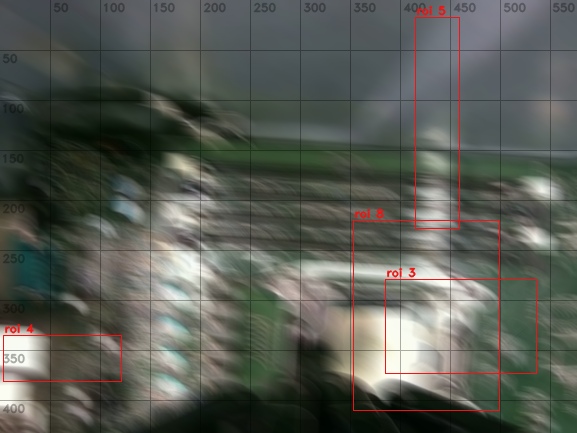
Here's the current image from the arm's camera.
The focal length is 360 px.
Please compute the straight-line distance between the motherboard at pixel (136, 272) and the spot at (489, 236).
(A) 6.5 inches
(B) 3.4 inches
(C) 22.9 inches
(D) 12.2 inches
A
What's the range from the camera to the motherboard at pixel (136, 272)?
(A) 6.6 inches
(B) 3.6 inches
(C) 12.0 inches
A
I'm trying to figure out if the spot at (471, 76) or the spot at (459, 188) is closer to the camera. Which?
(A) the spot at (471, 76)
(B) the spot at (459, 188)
A
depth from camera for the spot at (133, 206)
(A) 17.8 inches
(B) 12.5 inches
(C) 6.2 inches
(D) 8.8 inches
C
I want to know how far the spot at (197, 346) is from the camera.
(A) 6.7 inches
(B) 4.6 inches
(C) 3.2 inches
A
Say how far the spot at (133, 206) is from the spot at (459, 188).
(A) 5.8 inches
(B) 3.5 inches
A
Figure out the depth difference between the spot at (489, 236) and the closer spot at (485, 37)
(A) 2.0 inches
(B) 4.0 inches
B
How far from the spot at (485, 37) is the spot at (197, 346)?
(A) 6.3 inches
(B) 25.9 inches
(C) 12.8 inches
A
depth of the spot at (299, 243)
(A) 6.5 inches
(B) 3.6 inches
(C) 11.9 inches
A
